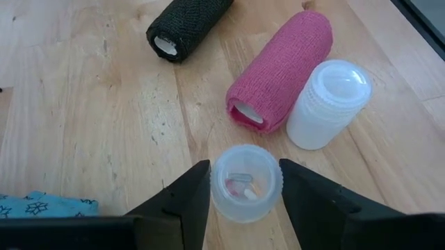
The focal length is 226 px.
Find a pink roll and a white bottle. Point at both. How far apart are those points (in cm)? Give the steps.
Pink roll: at (282, 69), depth: about 15.3 cm
White bottle: at (327, 104), depth: about 11.6 cm
Gap in the image plane: about 3.1 cm
Depth gap = 15.3 - 11.6 = 3.7 cm
Total distance = sqrt(gap in the image plane^2 + depth gap^2) = sqrt(3.1^2 + 3.7^2) = 4.8 cm
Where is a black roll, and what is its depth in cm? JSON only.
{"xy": [188, 21], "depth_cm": 18.2}
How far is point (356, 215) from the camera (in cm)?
5.6
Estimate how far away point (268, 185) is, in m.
0.095
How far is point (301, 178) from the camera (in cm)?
8.2
